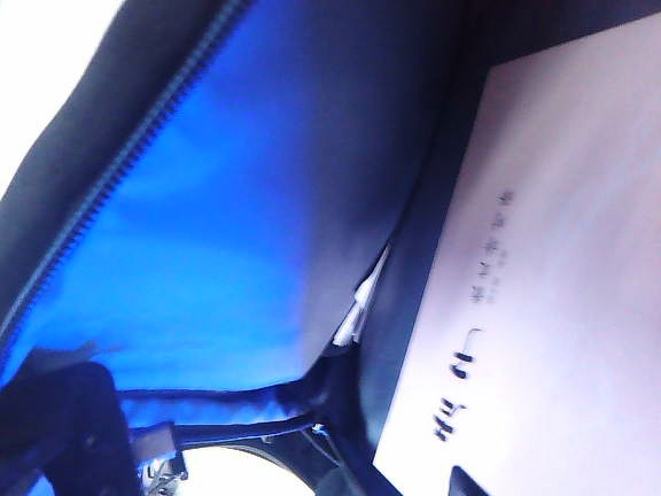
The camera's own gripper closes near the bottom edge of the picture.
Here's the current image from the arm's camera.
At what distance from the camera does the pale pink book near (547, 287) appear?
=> I'd say 19 centimetres.
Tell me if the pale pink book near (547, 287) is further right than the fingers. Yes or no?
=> Yes.
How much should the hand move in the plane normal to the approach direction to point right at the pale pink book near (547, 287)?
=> Shift 10 centimetres to the right and 2 centimetres down.
